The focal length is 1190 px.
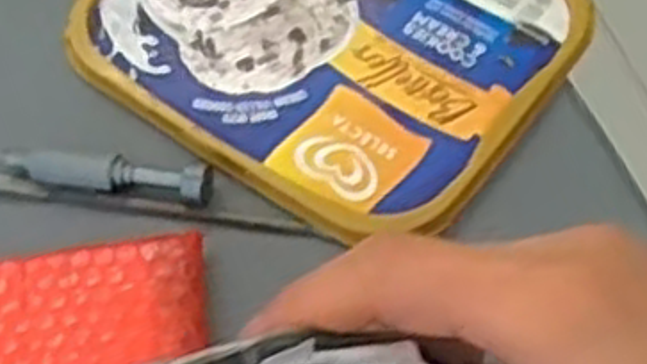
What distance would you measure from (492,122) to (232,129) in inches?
4.20

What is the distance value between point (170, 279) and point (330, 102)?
104mm

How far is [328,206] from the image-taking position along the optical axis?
1.542 ft

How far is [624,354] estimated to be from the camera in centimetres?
25.5

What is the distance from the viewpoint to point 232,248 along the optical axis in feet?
1.524

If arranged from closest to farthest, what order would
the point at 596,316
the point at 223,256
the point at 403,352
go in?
the point at 596,316 < the point at 403,352 < the point at 223,256

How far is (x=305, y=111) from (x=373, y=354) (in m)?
0.211

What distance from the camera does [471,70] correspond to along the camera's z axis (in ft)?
1.622

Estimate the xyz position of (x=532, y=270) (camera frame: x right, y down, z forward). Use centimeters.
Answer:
(4.7, 2.0, 26.6)

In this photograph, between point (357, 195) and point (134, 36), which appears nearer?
point (357, 195)

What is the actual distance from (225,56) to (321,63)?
4.2 cm

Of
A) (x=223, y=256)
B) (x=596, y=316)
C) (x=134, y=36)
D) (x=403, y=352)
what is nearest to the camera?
(x=596, y=316)

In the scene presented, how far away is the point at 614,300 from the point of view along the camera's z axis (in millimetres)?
260

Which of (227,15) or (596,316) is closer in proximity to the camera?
(596,316)

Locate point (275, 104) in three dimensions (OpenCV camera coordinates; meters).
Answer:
(-0.020, -0.032, 0.495)

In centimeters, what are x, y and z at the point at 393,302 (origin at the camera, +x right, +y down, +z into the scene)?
(1.6, 2.8, 27.7)

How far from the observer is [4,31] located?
20.99 inches

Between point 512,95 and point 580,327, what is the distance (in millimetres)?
242

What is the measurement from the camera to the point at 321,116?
0.488 metres

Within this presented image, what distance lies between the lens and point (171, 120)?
490 mm

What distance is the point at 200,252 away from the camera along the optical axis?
459 mm

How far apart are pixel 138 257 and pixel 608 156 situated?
192 mm

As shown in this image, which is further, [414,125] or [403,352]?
[414,125]
